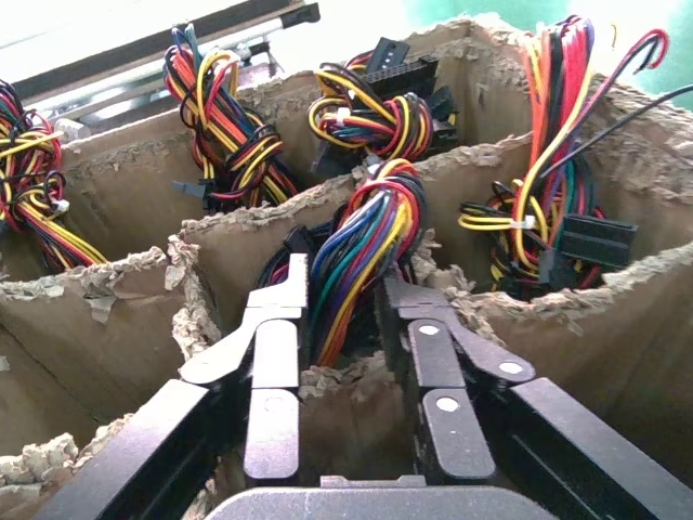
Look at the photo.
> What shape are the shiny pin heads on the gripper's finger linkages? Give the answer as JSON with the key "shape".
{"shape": "round"}
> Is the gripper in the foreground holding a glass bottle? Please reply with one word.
No
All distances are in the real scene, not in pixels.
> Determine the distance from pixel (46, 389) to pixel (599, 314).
238 millimetres.
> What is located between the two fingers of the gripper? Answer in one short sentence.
A bundle of colourful wires is between the two gripper fingers.
